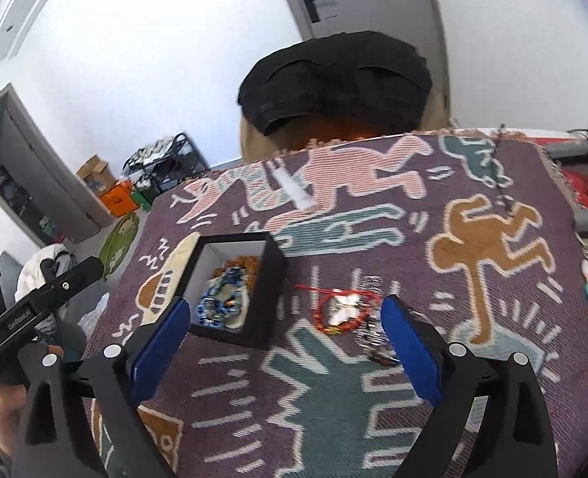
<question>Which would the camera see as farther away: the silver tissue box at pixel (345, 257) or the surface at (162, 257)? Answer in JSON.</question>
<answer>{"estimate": null}</answer>
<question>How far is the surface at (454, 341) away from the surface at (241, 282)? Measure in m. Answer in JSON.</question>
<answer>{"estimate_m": 0.243}</answer>
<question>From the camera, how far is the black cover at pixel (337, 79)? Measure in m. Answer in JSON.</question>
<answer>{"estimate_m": 0.494}</answer>
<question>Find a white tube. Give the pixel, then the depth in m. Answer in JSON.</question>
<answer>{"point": [294, 191], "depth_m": 0.386}</answer>
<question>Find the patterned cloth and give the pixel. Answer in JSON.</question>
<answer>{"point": [325, 418]}</answer>
